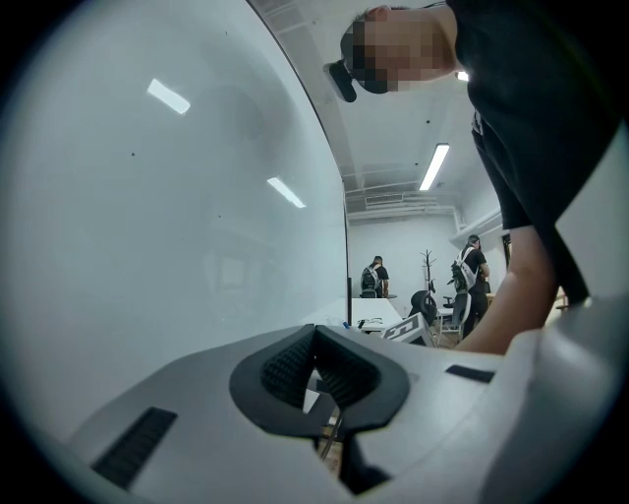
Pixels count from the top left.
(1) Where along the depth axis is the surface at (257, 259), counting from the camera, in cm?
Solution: 18.2 centimeters
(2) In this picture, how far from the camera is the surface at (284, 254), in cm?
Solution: 24.1 centimeters
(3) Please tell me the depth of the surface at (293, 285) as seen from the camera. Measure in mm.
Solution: 263 millimeters
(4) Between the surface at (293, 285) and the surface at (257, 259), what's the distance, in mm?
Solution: 102 millimeters
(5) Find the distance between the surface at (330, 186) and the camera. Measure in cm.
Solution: 55.4 centimeters
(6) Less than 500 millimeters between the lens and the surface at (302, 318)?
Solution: yep
